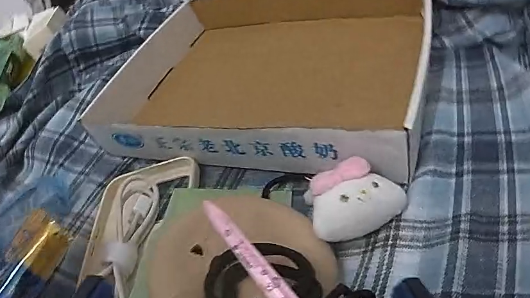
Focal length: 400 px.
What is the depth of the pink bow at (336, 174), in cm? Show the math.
Physical span ~ 2.9 cm
Endpoints: (308, 187), (367, 162)
Span in pixels = sqrt((367 - 308)**2 + (187 - 162)**2) = 64 px
Distance from the camera = focal length * physical span / span in pixels = 400 * 2.9 / 64 = 18.1 cm
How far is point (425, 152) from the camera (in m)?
0.198
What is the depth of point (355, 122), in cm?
23.3
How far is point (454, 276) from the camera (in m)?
0.144
